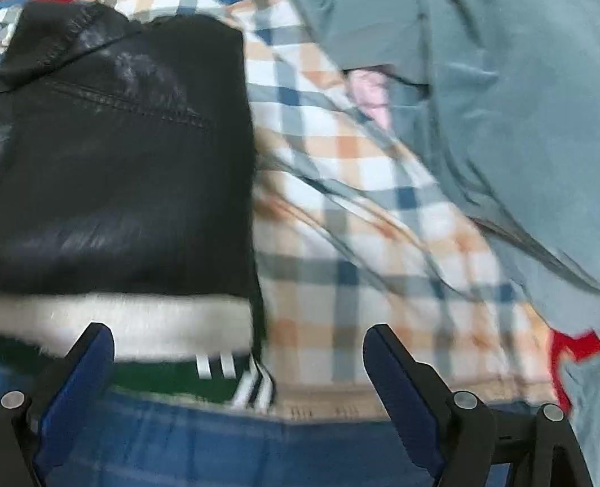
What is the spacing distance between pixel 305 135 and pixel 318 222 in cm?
12.6

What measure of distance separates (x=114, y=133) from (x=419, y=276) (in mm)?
383

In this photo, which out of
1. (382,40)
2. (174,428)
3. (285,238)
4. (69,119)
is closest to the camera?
(69,119)

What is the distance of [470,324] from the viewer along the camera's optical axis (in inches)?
17.28

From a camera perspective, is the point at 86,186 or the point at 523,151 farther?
the point at 523,151

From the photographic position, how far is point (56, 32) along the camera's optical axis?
21.0 centimetres

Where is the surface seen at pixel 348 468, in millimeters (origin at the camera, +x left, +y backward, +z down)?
(-64, -319, 240)

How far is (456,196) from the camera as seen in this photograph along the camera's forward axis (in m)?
0.50

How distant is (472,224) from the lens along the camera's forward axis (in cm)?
49.1

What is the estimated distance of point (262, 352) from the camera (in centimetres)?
33.2

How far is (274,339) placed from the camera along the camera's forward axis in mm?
345

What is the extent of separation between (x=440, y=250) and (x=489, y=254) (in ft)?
0.33

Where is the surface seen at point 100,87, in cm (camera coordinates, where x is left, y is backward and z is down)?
(16.0, -23.3, -13.0)

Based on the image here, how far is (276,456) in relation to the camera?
30.2cm

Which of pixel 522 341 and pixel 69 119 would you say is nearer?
pixel 69 119

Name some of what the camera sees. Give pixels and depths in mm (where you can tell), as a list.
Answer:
- folded black leather jacket (88, 166): 213 mm
- checked sheet (359, 234): 430 mm
- blue striped cover (218, 465): 282 mm
- crumpled teal blanket (523, 88)

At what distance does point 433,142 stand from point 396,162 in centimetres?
8.8

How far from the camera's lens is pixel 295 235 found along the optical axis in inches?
15.74
